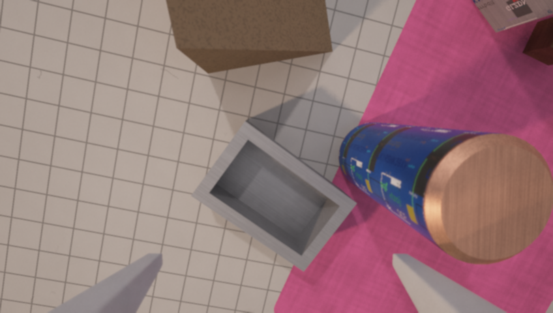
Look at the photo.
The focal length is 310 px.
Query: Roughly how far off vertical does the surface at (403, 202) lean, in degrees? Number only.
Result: 0
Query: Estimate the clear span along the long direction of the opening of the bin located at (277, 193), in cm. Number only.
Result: 8
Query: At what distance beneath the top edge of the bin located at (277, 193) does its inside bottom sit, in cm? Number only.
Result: 3
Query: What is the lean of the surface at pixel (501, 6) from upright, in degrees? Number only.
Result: 0
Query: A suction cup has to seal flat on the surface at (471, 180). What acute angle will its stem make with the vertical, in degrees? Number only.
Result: 0
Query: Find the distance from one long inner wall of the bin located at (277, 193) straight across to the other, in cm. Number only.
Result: 4
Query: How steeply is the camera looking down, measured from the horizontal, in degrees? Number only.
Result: 81
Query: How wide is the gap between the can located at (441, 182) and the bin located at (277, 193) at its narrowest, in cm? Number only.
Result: 1
